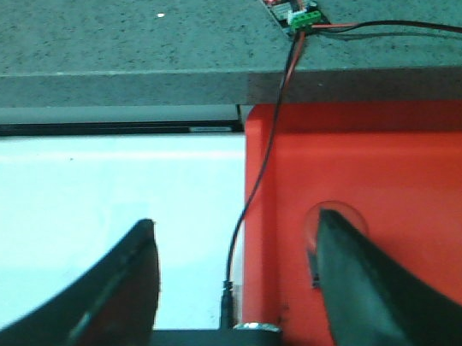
The off-center distance of the red tray at (406, 184) from the gripper centerline is 13 centimeters right.
The distance between the lens and the red tray at (406, 184) is 34 centimeters.
